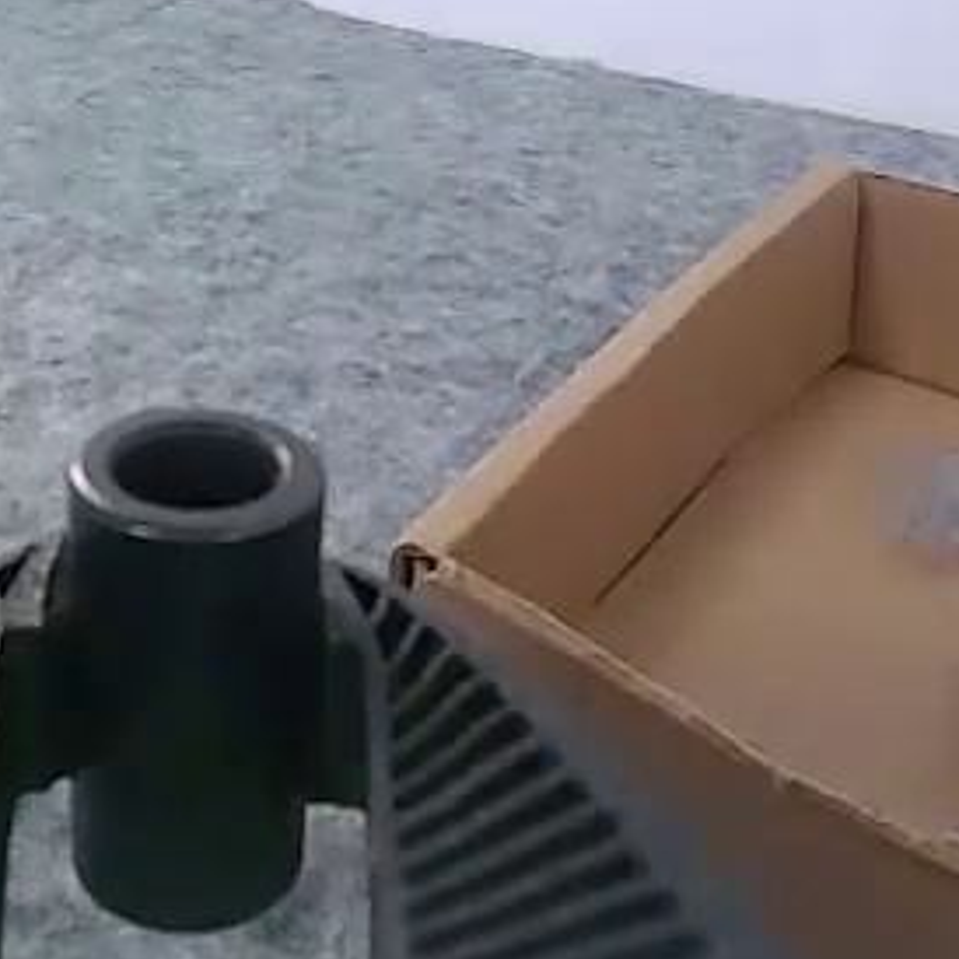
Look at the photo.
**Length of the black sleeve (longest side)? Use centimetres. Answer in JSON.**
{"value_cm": 3.8}

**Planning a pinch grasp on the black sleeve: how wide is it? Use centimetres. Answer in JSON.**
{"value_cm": 1.9}

